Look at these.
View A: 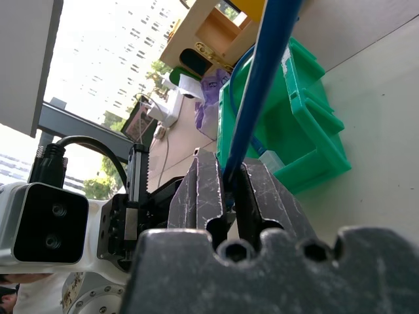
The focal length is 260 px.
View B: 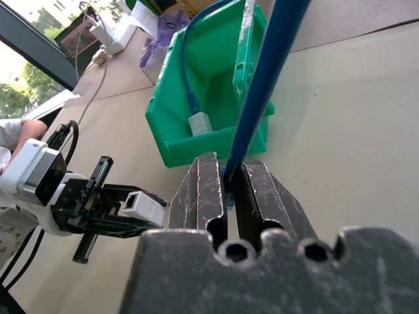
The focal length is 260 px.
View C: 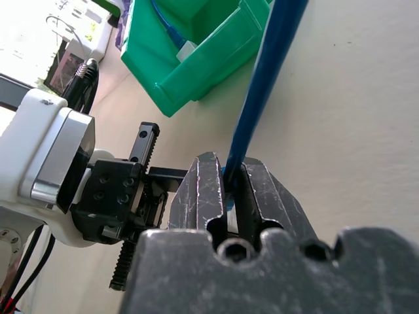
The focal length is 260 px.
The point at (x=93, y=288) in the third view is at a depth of 27.3 cm.
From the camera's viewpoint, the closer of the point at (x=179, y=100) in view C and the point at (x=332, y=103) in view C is the point at (x=332, y=103) in view C.
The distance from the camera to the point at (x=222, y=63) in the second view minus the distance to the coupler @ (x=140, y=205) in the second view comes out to 10.8 cm.
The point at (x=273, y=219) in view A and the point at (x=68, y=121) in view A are 121.5 cm apart.
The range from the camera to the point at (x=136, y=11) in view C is 25.7 cm.
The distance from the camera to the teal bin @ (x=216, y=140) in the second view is 25.4 cm.
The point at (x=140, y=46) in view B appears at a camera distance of 65.4 cm.
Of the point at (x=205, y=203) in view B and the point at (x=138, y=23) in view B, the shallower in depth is the point at (x=205, y=203) in view B.
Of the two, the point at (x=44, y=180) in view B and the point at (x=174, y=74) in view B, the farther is the point at (x=174, y=74) in view B.
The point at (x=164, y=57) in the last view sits 25.4 cm from the camera.
